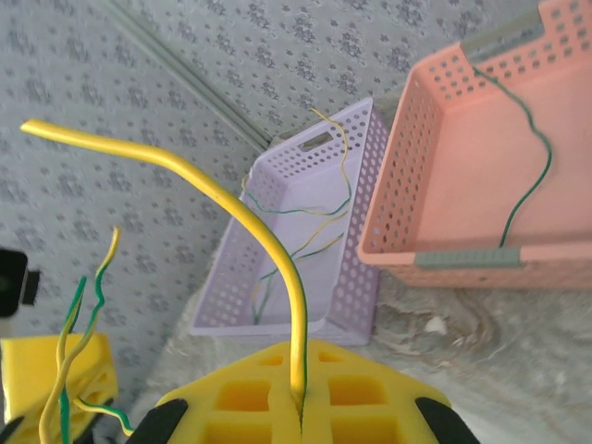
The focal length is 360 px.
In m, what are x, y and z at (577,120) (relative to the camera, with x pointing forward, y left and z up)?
(0.354, -0.278, 0.101)

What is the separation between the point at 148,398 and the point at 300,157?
1.640 feet

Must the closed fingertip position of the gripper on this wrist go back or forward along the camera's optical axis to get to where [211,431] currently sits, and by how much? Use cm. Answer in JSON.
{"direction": "back", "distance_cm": 3.5}

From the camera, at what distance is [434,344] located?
0.34 metres

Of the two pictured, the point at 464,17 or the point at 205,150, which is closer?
the point at 464,17

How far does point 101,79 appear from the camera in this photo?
0.71 m

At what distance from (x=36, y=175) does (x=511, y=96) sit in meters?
0.75

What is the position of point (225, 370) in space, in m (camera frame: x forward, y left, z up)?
(0.075, 0.015, -0.031)

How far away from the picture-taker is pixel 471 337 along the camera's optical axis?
0.32 metres

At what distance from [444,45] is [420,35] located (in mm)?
41

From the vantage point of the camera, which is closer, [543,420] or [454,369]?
[543,420]

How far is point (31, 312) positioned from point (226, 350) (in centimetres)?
35.2

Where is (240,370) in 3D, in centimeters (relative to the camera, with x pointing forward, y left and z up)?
(7.5, 1.2, -3.1)

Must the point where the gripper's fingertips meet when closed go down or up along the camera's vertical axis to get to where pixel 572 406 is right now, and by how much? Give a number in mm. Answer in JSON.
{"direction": "down", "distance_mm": 91}

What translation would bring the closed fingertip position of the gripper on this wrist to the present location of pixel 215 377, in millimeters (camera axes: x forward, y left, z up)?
(-21, 18, 4)

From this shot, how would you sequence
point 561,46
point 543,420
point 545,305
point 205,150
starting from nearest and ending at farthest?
point 543,420
point 545,305
point 561,46
point 205,150

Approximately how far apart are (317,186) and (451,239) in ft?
0.93

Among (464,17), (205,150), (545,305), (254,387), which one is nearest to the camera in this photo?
(254,387)

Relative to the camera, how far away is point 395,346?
0.36 metres

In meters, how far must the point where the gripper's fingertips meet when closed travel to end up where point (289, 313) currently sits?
0.42

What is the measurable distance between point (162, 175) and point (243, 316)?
1.279 feet

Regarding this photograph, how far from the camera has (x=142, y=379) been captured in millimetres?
722

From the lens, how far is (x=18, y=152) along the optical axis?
616mm

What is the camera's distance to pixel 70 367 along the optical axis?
0.16 meters

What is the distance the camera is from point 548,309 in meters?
0.29

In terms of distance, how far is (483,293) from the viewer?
1.087 feet

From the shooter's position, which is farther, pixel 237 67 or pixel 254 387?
pixel 237 67
